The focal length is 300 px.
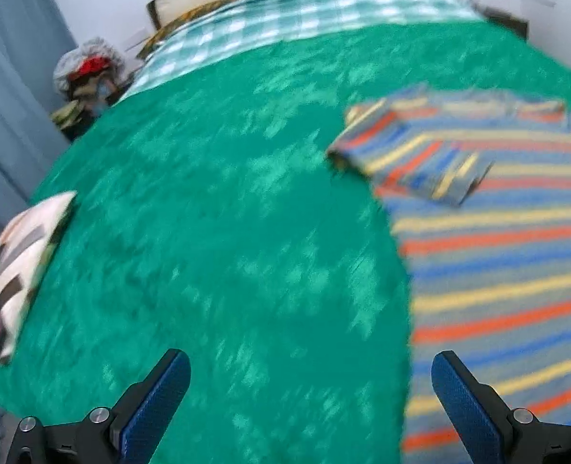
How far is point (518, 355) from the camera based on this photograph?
0.161 m

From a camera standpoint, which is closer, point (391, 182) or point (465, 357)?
point (465, 357)

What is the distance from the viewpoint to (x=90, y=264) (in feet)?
1.310

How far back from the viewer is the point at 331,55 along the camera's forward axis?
696 mm

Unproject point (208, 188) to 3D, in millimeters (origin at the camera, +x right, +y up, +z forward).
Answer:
(-110, 64, 413)

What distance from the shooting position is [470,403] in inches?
2.56

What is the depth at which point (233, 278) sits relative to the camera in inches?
11.69

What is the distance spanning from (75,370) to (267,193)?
337 millimetres

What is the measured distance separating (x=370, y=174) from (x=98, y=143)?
92.8 cm

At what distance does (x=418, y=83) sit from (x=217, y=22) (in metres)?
1.322

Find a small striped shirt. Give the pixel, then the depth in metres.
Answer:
(529, 258), 0.206 metres

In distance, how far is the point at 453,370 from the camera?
0.266 ft

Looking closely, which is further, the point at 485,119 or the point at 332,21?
the point at 332,21

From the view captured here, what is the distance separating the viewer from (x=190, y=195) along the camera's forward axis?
0.416 metres

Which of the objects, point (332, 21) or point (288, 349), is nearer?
point (288, 349)

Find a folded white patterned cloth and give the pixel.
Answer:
[12, 277]

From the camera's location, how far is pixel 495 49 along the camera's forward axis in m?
0.551

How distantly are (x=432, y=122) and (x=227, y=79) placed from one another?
63.0cm

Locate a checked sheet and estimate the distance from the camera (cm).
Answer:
(304,18), 111.1 cm

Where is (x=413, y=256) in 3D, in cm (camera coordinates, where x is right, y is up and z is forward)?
(11.5, -2.0, 24.8)
